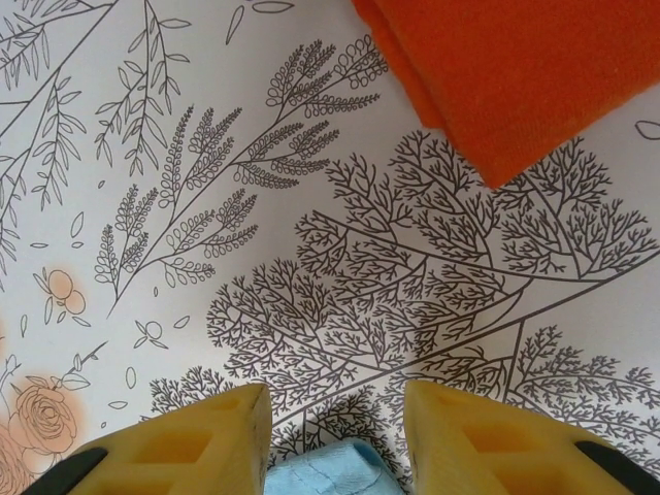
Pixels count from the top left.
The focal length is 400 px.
Query: Okay, the light-blue t-shirt at (330, 469) versus the orange t-shirt at (516, 73): which one's closer to the camera?
Result: Comparing how far the light-blue t-shirt at (330, 469) and the orange t-shirt at (516, 73) are from the camera, the nearer is the orange t-shirt.
Query: If you measured straight from the light-blue t-shirt at (330, 469) to the orange t-shirt at (516, 73) with a ruler, what would you get?
Result: The direct distance between the light-blue t-shirt at (330, 469) and the orange t-shirt at (516, 73) works out to 10.1 cm.
Query: the spot at pixel (366, 104) vs the spot at pixel (12, 321), which is further away
Result: Of the spot at pixel (366, 104) and the spot at pixel (12, 321), the more distant from the viewpoint is the spot at pixel (12, 321).
Query: Could you work out the distance between the spot at pixel (87, 68) and the spot at pixel (366, 104)?
Result: The Euclidean distance from the spot at pixel (87, 68) to the spot at pixel (366, 104) measures 8.0 cm.
Query: What distance is there between the spot at pixel (528, 334) and the spot at pixel (12, 321)?
Result: The vector from the spot at pixel (528, 334) to the spot at pixel (12, 321) has a length of 16.2 cm.
Query: Which is closer: the spot at pixel (528, 334), the spot at pixel (34, 165)?
Result: In the depth comparison of the spot at pixel (528, 334) and the spot at pixel (34, 165), the closer one is the spot at pixel (528, 334).
